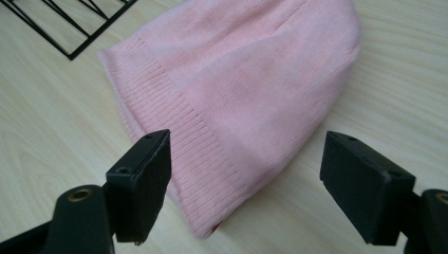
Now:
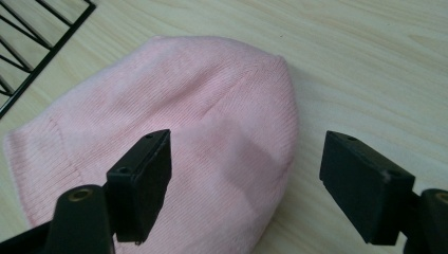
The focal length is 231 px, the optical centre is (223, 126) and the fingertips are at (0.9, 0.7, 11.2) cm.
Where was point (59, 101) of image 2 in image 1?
[149, 23]
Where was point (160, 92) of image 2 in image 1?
[244, 8]
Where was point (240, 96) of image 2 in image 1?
[309, 11]
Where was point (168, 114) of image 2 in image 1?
[244, 32]
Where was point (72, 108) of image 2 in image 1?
[161, 27]
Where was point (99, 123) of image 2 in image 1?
[184, 38]
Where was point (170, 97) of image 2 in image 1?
[251, 14]
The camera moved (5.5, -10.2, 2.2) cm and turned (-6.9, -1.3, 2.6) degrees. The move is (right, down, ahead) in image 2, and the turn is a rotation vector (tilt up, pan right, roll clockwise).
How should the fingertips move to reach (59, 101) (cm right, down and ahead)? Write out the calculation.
Match in image 1: (149, 23)
Lens distortion: small
Without the rotation = (149, 23) rotated by (6.9, 1.3, -2.6) degrees = (145, -8)
Disparity in y = -8 - 101 = -109 px
Pixels from centre = -8 - 126 = -134 px
Depth = (focal length * move down - pixels from centre * move ahead) / disparity = (231 * (-10.2) - (-134) * 2.2) / (-109) = (-2356.2 - (-294.8)) / (-109) = -2061.4 / (-109) = 18.9 cm
Right of the camera: about -13.6 cm
Down from the camera: about -2.1 cm
From the fingertips = (right, down, depth) - fingertips = (-13.6, -2.1, 18.9) - (0.9, 0.7, 11.2) = (-14.5, -2.8, 7.7) cm
Between the fingers? no
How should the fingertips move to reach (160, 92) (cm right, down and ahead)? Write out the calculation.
Match in image 1: (244, 8)
Lens distortion: small
Without the rotation = (244, 8) rotated by (6.9, 1.3, -2.6) degrees = (245, -31)
Disparity in y = -31 - 92 = -123 px
Pixels from centre = -31 - 126 = -157 px
Depth = (focal length * move down - pixels from centre * move ahead) / disparity = (231 * (-10.2) - (-157) * 2.2) / (-123) = (-2356.2 - (-345.4)) / (-123) = -2010.8 / (-123) = 16.3 cm
Right of the camera = (x - centre x) * depth / focal length = (160 - 223) * 16.3 / 231 = -4.4 cm
Down from the camera = (y - centre y) * depth / focal length = (92 - 126) * 16.3 / 231 = -2.4 cm
From the fingertips = (right, down, depth) - fingertips = (-4.4, -2.4, 16.3) - (0.9, 0.7, 11.2) = (-5.3, -3.1, 5.1) cm
Between the fingers? no
